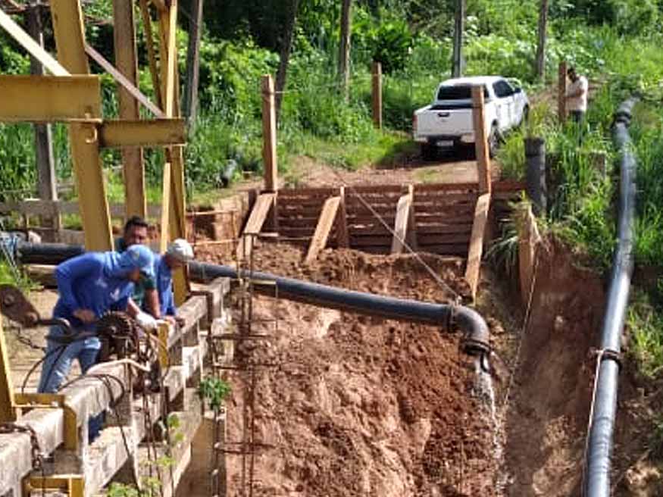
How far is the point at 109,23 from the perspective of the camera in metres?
22.4

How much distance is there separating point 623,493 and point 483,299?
162 inches

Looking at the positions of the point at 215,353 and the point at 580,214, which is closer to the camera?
the point at 215,353

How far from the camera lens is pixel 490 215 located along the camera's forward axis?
17033mm

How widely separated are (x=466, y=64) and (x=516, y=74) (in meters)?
1.53

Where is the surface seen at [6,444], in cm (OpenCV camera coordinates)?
(-171, 103, 651)

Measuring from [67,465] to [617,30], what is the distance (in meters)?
39.3

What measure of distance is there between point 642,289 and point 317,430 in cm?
434

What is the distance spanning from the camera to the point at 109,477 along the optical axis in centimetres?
831

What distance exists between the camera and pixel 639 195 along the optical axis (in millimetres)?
16316

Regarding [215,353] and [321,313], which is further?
[321,313]

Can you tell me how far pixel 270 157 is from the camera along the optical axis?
17.8 metres

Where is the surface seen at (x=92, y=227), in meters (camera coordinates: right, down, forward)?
(-1.91, -0.17, 9.86)

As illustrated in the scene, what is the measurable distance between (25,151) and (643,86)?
15.0m

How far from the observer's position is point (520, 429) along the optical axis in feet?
47.2

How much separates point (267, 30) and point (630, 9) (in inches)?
680

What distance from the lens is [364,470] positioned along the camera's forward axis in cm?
1374

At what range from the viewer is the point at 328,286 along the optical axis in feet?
48.9

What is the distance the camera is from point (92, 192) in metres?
9.82

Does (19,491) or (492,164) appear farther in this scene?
(492,164)

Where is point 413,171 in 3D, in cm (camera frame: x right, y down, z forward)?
(150, -141, 2270)

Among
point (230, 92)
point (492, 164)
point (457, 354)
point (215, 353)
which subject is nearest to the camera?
point (215, 353)

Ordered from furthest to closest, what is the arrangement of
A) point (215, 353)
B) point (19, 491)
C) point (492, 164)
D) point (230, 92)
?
point (230, 92)
point (492, 164)
point (215, 353)
point (19, 491)
